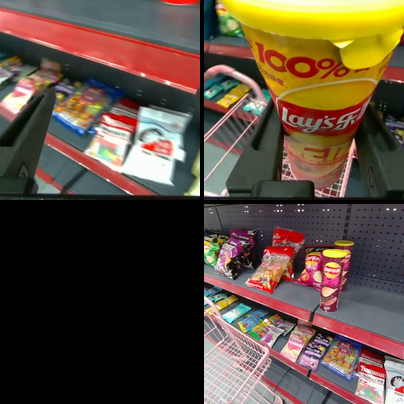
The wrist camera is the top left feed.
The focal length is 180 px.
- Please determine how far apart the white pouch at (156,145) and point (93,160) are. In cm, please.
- 19.7 centimeters
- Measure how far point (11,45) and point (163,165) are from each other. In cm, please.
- 97.8 centimeters
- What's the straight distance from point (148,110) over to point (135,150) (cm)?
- 13.8 centimeters
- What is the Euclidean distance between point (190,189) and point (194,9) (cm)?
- 44.3 centimeters
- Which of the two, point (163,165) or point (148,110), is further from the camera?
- point (148,110)
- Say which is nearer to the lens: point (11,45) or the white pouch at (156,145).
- the white pouch at (156,145)
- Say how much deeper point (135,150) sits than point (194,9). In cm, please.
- 24.9 centimeters
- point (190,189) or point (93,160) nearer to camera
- point (190,189)
